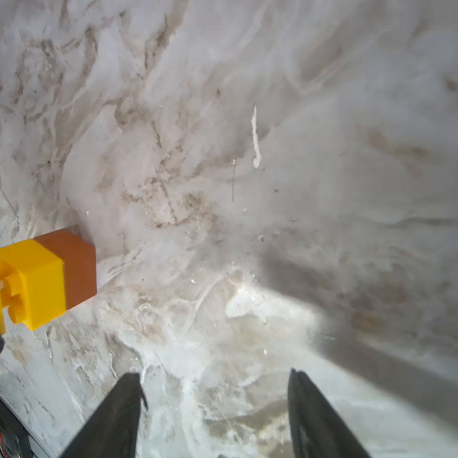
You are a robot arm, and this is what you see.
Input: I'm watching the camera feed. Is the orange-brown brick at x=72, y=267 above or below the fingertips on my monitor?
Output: Above.
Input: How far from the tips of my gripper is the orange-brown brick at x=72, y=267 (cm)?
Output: Approx. 10.6 cm.
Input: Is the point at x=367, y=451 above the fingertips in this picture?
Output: No.
